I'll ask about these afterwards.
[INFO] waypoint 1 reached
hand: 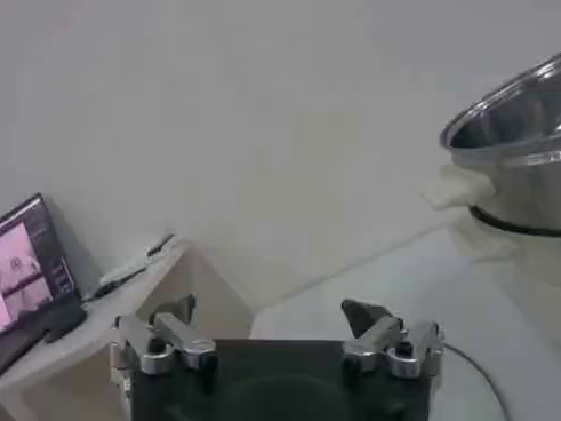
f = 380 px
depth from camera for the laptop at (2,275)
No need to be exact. It's about 80 cm away.
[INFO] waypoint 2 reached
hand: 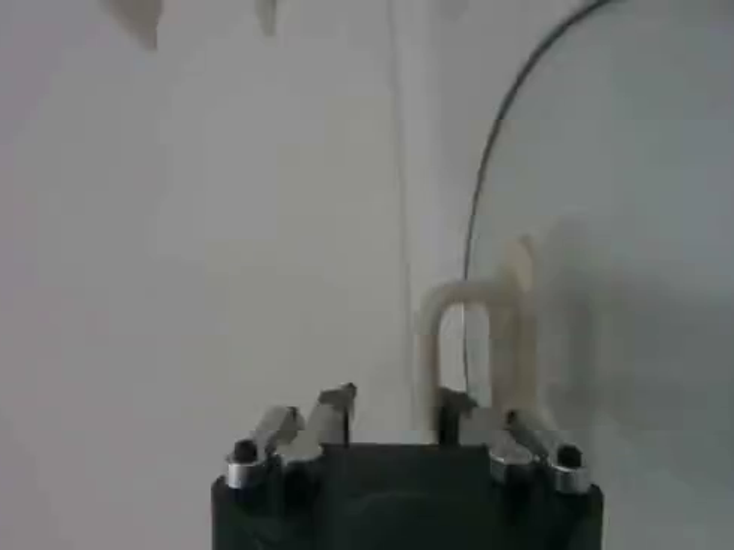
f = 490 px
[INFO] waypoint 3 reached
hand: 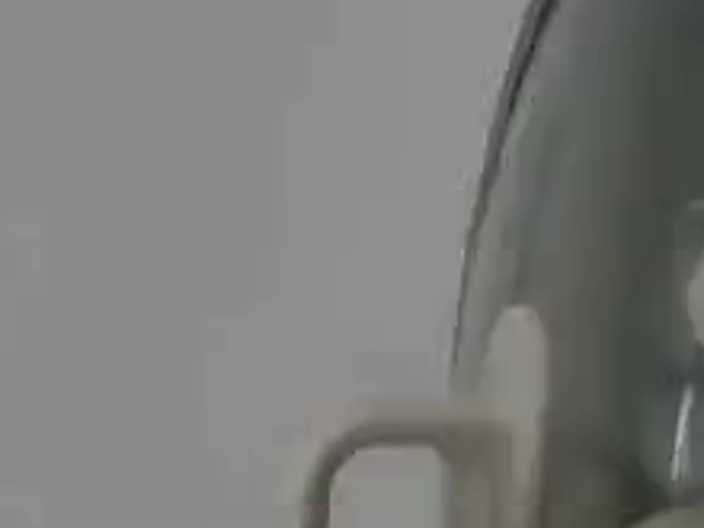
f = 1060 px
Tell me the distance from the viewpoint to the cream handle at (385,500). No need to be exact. It's 54 cm away.
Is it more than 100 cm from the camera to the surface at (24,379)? no
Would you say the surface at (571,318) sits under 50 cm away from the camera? yes
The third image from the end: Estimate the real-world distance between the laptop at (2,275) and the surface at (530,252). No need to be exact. My estimate is 97 cm.
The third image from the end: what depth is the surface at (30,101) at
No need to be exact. The surface at (30,101) sits about 73 cm away.
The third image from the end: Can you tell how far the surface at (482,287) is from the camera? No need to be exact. 51 cm, roughly.
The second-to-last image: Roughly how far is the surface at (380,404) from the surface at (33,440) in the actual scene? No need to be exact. The distance is about 40 cm.
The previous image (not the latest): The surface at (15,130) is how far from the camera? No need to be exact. Close to 52 cm.
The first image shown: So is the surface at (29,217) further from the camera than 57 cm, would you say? yes
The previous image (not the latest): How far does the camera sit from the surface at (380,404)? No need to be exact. 60 cm or so.
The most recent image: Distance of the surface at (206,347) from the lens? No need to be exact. It's 52 cm away.
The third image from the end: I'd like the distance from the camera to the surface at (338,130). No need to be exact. Around 69 cm.
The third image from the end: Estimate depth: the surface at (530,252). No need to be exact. The surface at (530,252) sits about 32 cm away.
